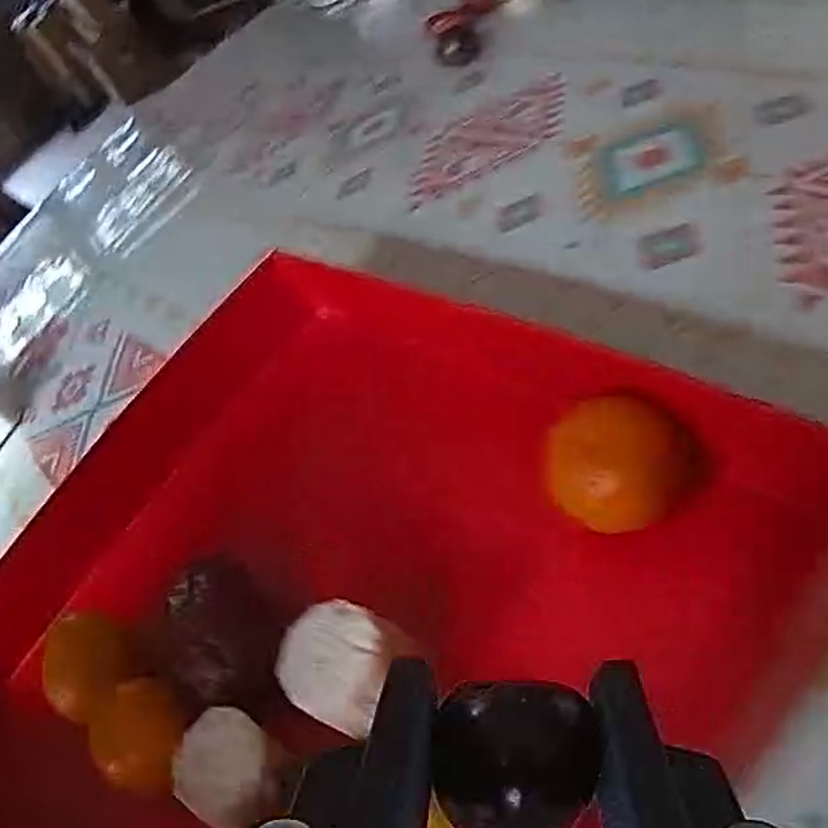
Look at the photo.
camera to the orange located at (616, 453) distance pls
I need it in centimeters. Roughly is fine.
18 cm or so.
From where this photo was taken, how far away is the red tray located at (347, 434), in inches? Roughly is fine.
Estimated at 10 in.
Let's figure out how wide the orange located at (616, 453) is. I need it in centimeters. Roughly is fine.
That'd be about 3 cm.
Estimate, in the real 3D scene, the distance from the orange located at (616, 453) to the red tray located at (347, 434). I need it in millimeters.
Just about 111 mm.
